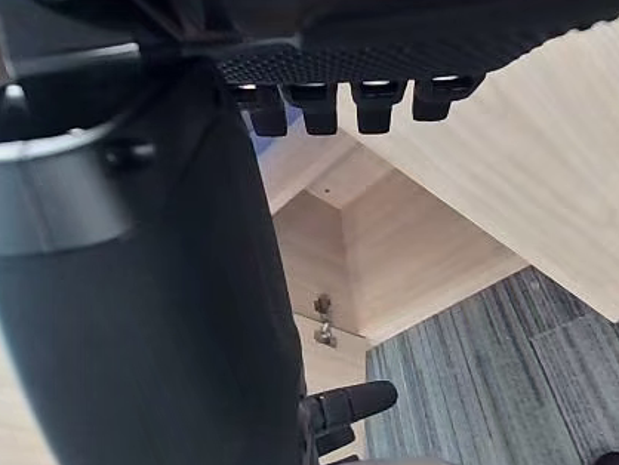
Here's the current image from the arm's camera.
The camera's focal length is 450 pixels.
(1) Not the pixel distance, the real one: how far is pixel column 545, row 372 from pixel column 200, row 283 (cm)? Answer in JSON.
Solution: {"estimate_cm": 77.9}
(2) What is the distance between the camera and pixel column 200, row 283 (cm)? Answer in JSON.
Solution: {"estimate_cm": 6.0}
(3) Of the two, pixel column 394, row 416 and pixel column 545, row 372, which one is farther back? Answer in JSON.
Solution: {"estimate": "pixel column 394, row 416"}
(4) Is pixel column 427, row 440 less than 120 centimeters away from where the picture was taken? Answer in JSON.
Solution: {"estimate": true}
(5) What's the distance from my viewpoint to pixel column 467, row 37 (cm)? Answer in JSON.
Solution: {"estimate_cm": 5.9}
(6) How far off is pixel column 157, row 316 from whoever took this picture (cm)? Answer in JSON.
Solution: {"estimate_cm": 5.7}
